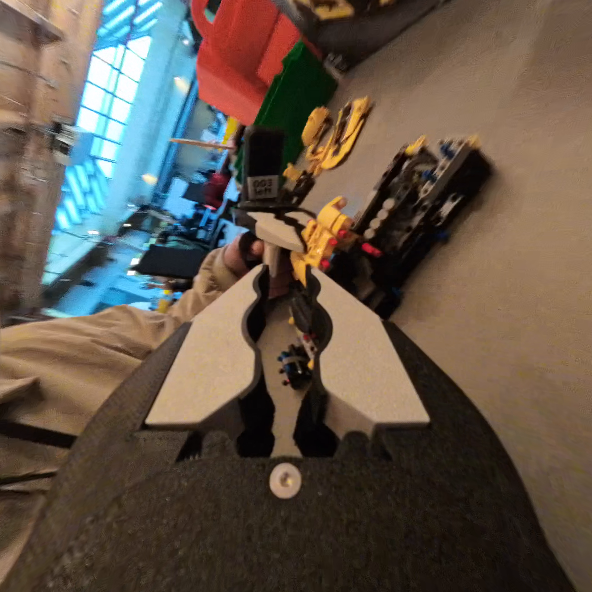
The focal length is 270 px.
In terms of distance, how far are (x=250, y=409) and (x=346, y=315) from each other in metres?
0.047

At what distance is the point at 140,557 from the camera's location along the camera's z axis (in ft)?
0.132

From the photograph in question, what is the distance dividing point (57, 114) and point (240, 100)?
16.530 feet

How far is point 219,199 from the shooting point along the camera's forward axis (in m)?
3.191

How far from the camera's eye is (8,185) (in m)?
3.958

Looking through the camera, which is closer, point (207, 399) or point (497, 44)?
point (207, 399)

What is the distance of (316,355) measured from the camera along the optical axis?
81mm

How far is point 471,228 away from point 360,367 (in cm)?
15.0

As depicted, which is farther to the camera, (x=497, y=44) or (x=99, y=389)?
(x=99, y=389)

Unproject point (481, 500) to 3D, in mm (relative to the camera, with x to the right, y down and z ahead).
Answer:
(35, 39, 51)

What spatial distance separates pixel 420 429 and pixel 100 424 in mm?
75

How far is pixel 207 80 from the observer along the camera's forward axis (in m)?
0.723

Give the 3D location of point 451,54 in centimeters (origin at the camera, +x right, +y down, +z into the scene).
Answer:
(15.0, -23.4, 26.4)

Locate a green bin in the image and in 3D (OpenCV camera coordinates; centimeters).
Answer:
(293, 92), at (-0.5, -39.7, 52.4)

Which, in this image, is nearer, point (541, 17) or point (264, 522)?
point (264, 522)

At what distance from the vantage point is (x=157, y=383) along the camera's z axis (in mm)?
72

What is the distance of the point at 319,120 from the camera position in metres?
0.475

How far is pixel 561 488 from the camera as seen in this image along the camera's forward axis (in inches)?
3.97

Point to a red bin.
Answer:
(235,57)

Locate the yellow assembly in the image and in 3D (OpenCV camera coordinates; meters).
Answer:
[324,233], at (0.020, -0.045, 0.197)
